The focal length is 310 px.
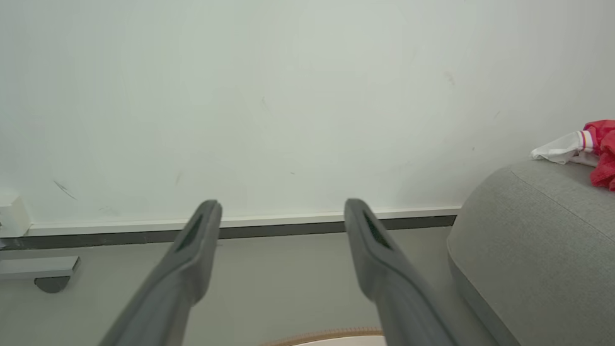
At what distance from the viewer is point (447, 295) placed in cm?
74.4

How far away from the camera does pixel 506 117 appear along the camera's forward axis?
2.796 feet

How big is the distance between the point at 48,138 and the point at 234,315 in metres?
0.562

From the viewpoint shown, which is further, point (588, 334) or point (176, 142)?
point (176, 142)

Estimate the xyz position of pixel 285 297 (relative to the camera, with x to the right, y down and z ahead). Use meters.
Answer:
(-0.049, 0.285, 0.693)

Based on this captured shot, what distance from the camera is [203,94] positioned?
0.649m

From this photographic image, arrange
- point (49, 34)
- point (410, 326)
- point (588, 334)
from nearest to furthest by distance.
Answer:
point (410, 326) < point (588, 334) < point (49, 34)

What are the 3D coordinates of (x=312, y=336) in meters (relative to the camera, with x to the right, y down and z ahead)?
(0.008, 0.243, 0.448)

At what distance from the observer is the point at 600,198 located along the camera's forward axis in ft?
1.636

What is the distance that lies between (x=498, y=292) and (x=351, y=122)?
45.4 centimetres

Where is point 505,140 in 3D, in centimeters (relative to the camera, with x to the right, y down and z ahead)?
(53.9, -8.9, 89.0)

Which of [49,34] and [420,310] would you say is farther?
[49,34]

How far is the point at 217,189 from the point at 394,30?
54.4cm

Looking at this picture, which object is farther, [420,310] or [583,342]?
[583,342]

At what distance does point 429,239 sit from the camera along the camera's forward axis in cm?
93.0

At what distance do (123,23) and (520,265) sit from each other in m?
0.832

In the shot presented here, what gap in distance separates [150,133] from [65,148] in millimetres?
192

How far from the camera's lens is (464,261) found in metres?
0.667

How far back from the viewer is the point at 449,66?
0.747 m

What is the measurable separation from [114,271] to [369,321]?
609mm

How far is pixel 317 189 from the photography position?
832 mm

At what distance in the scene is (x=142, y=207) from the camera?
0.740 m

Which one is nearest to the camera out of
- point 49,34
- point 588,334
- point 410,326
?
point 410,326
